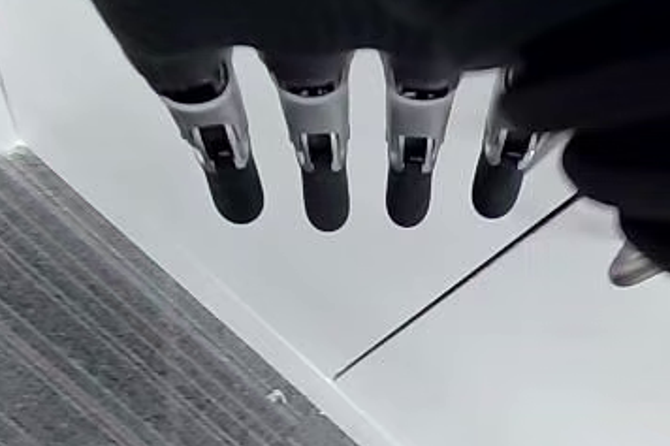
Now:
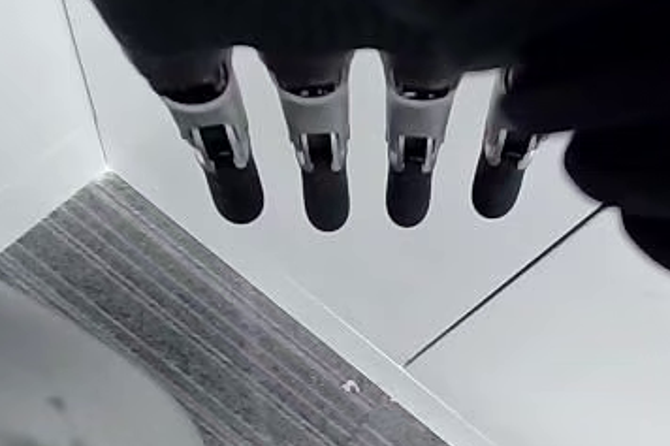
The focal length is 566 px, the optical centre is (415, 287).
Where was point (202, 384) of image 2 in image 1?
[109, 387]
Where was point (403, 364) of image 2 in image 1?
[332, 376]
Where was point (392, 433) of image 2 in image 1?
out of view
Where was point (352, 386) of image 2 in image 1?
[279, 396]
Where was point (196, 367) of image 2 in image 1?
[104, 368]
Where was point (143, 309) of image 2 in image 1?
[48, 300]
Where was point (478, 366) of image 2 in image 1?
[409, 386]
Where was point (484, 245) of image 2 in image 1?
[415, 261]
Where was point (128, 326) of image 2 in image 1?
[29, 318]
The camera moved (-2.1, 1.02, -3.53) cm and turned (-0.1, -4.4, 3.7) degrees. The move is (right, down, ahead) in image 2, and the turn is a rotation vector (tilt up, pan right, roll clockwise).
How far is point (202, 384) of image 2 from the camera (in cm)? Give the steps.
In image 1: (109, 387)
Lens distortion: small
Without the rotation = (109, 387) rotated by (0.1, 4.4, -3.7) degrees = (170, 400)
Parallax in x = 170 - 202 = -32 px
Pixels from centre = 170 - 415 = -245 px
Depth = (focal length × move right - pixels from centre × move ahead) / parallax = (566 × (-2.1) - (-245) × (-3.53)) / (-32) = (-1188.6 - 864.85) / (-32) = -2053.45 / (-32) = 64.2 cm
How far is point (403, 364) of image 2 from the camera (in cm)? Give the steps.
In image 1: (332, 376)
Lens distortion: small
Without the rotation = (332, 376) rotated by (0.1, 4.4, -3.7) degrees = (382, 378)
Parallax in x = 382 - 403 = -21 px
Pixels from centre = 382 - 415 = -33 px
Depth = (focal length × move right - pixels from centre × move ahead) / parallax = (566 × (-2.1) - (-33) × (-3.53)) / (-21) = (-1188.6 - 116.49) / (-21) = -1305.09 / (-21) = 62.1 cm
